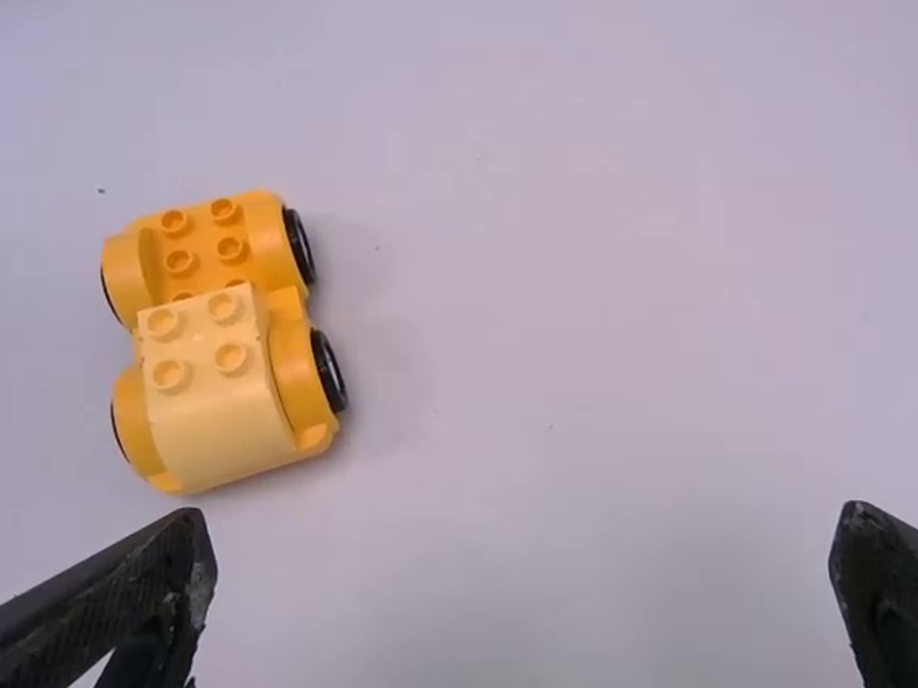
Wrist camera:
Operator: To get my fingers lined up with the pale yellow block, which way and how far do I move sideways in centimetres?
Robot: left 8.1
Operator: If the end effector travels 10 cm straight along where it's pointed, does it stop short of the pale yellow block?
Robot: no
